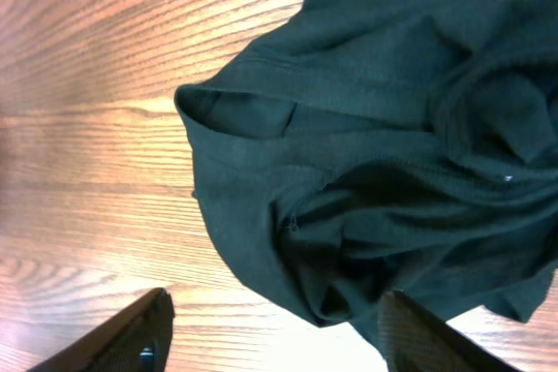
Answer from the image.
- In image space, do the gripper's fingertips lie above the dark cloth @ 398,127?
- No.
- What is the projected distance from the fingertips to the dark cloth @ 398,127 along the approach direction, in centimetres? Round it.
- Approx. 9 centimetres.
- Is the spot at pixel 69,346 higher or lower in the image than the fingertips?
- Lower.
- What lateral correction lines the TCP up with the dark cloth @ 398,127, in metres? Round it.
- 0.06 metres right.
